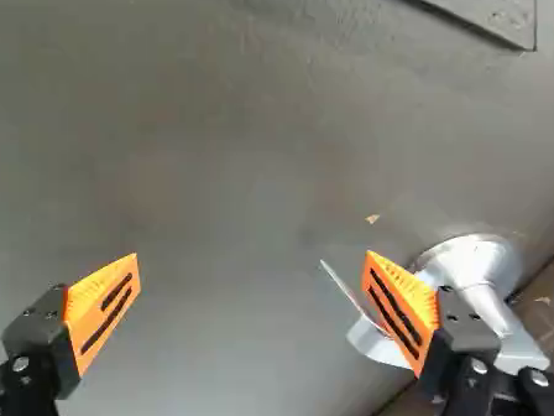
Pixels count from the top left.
What distance separates the door at <173, 120> from the camera? Reply in plain English. Answer: I'd say 14.7 cm.
Of point <257, 232> and point <104, 295>, which is a longer way from the camera? Reply in plain English. Answer: Point <257, 232>, I'd say.
Depth to point <273, 141>, please. Reply in plain English. Answer: 16.2 cm from the camera.
